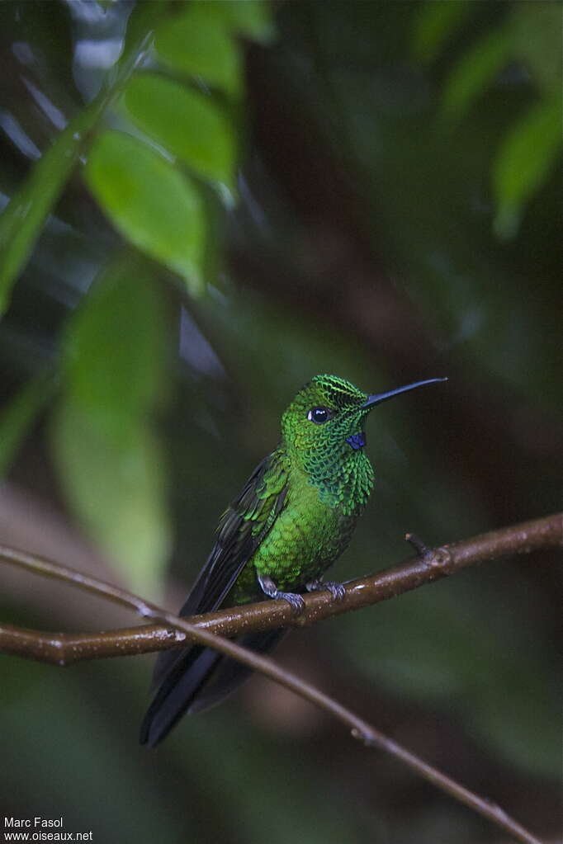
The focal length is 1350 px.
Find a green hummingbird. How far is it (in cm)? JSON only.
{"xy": [275, 539], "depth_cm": 32.9}
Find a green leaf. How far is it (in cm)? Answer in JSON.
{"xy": [116, 420], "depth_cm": 32.4}
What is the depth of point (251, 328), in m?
0.433
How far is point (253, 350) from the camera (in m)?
0.427
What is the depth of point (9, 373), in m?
0.440
